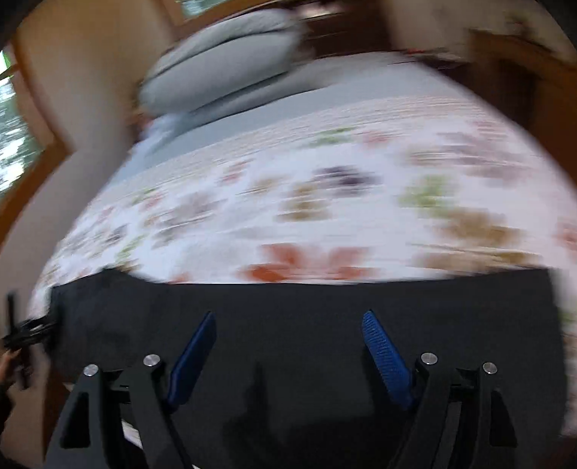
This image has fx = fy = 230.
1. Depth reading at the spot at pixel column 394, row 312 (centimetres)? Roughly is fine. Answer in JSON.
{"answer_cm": 18}
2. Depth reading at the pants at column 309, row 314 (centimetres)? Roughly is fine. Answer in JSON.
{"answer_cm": 20}
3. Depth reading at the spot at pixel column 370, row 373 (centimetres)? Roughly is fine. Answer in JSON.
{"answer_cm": 15}
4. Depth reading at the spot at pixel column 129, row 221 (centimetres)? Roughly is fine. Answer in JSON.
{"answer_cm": 56}
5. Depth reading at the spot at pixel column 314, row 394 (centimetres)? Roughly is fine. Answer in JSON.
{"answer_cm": 15}
